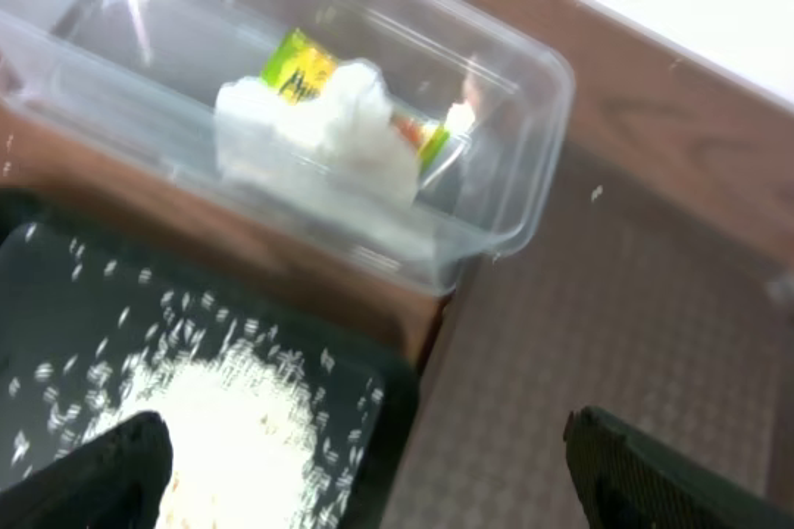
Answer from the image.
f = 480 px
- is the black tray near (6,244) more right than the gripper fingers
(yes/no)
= No.
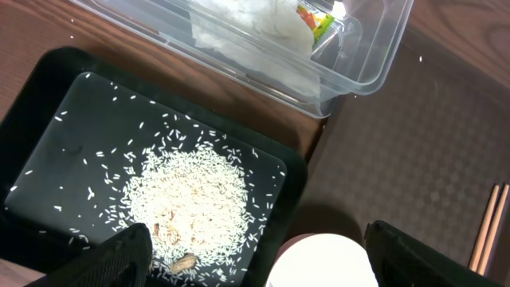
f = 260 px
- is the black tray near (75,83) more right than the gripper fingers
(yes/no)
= No.
